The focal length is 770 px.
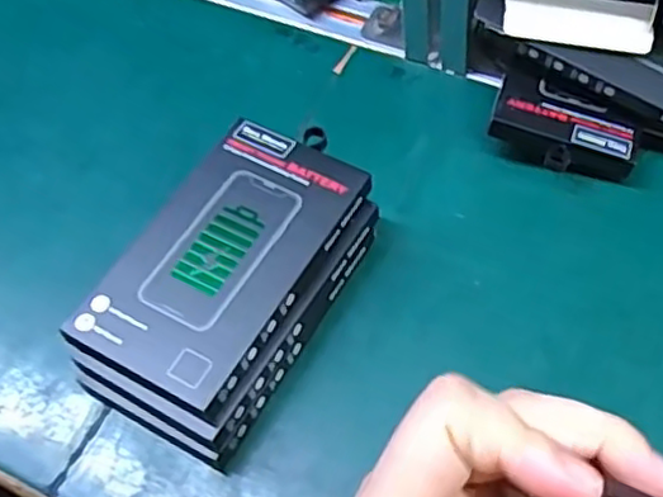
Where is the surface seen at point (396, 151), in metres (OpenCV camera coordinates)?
(0.037, -0.054, 0.425)

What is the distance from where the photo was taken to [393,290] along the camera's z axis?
0.379m

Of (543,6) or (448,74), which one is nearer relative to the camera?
(543,6)

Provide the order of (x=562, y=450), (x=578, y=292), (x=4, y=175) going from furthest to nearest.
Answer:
1. (x=4, y=175)
2. (x=578, y=292)
3. (x=562, y=450)

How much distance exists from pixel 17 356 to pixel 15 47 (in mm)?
226

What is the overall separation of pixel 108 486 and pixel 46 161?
7.55 inches

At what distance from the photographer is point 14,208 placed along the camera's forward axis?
0.435 meters

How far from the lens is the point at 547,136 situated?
1.265 feet

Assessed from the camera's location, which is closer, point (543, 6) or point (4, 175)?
point (543, 6)

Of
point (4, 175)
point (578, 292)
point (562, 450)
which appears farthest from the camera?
point (4, 175)

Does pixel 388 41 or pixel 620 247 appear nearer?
pixel 620 247

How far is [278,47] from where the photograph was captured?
0.475 m

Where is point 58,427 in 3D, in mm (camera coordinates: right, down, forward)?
(-120, 80, 362)

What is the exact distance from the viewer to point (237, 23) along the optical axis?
49.1 cm

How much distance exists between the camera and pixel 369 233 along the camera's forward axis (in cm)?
38.5

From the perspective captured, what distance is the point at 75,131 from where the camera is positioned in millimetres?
459

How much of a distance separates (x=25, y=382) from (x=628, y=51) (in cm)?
33.4

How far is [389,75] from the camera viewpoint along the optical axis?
454mm

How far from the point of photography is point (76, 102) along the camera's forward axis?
0.473 m

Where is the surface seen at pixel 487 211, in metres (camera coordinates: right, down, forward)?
(0.082, -0.020, 0.398)

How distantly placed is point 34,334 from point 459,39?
0.269 meters

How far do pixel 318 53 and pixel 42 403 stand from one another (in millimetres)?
244

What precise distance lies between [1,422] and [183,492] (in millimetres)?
92
